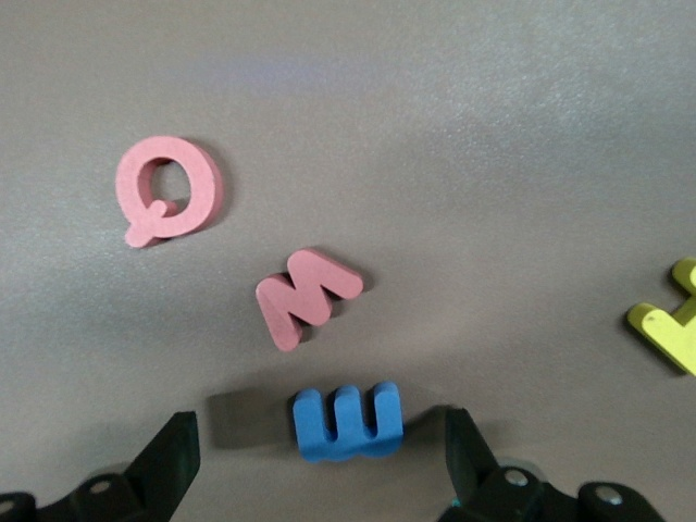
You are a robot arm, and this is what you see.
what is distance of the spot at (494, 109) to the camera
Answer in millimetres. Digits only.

134

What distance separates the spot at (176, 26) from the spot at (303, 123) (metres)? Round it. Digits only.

0.05

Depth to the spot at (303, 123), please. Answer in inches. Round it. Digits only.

5

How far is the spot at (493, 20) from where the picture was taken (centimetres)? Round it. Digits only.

13

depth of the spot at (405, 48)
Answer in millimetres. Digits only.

133

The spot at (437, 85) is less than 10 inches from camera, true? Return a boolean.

True

